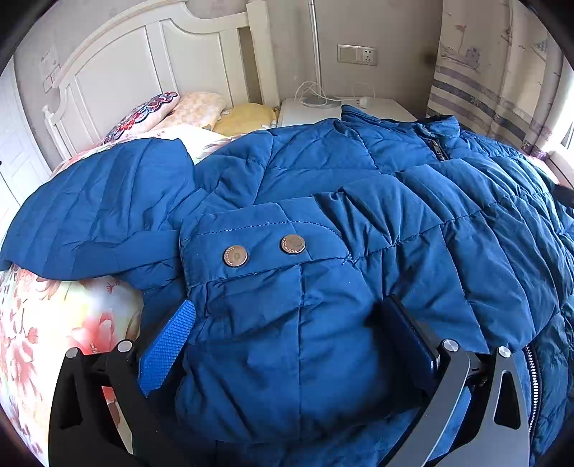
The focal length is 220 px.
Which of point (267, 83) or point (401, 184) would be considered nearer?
point (401, 184)

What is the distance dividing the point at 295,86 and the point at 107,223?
2.932ft

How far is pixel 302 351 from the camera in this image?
86 mm

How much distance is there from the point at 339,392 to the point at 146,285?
0.123 metres

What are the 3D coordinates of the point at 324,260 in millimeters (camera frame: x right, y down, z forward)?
(18, 12, 110)

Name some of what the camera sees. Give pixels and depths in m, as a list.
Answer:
- blue padded jacket (323,172): 0.181 m

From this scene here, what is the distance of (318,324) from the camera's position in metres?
0.092

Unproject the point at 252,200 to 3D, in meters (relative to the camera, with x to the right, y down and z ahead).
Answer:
(-0.027, -0.028, 0.167)

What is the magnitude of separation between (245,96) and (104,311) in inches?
36.15

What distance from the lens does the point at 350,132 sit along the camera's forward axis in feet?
0.704

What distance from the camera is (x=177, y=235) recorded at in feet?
0.431

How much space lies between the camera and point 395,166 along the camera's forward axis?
7.27 inches

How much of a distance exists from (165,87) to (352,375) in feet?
3.643

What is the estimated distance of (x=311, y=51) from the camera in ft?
2.104

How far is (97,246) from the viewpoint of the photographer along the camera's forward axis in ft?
0.387

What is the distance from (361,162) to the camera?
0.616ft

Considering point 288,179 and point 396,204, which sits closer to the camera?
point 396,204

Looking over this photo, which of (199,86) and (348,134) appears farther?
(199,86)
